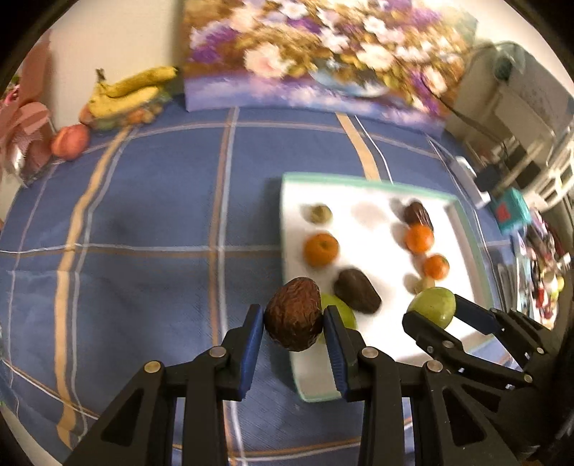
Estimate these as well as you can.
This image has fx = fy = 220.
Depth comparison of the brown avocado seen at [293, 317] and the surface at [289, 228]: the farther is the surface at [289, 228].
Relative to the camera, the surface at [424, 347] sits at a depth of 102 millimeters.
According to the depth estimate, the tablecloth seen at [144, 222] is 218 millimeters from the camera.
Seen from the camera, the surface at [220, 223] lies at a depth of 231 millimeters.
